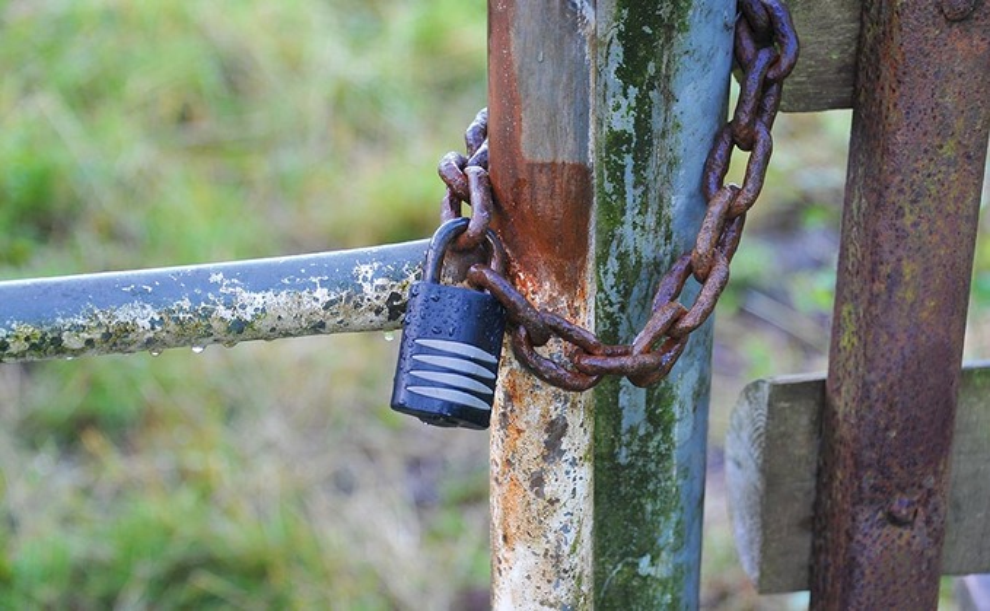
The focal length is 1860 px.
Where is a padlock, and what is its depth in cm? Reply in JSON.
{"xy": [449, 343], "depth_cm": 75.2}
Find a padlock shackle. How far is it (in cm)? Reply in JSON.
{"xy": [445, 244], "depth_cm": 75.8}
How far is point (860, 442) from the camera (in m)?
0.871
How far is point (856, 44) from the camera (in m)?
0.836
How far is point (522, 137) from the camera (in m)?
0.759
